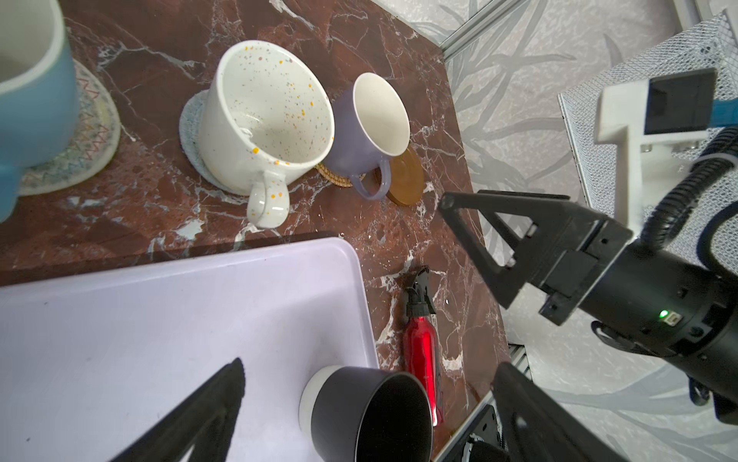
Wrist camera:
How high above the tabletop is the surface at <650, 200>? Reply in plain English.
It's 10.5 inches up.

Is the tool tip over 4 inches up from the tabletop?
yes

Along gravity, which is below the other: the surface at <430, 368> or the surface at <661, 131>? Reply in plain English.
The surface at <430, 368> is lower.

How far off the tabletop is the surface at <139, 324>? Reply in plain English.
Its height is 0.0 inches.

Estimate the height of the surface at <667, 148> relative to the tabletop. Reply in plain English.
It's 11.0 inches up.

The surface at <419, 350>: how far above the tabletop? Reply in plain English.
It's 1.4 inches up.

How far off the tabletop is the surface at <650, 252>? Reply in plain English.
It's 10.3 inches up.

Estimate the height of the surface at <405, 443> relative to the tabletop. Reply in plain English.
Its height is 3.3 inches.

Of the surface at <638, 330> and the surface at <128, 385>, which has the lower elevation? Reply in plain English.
It's the surface at <128, 385>.

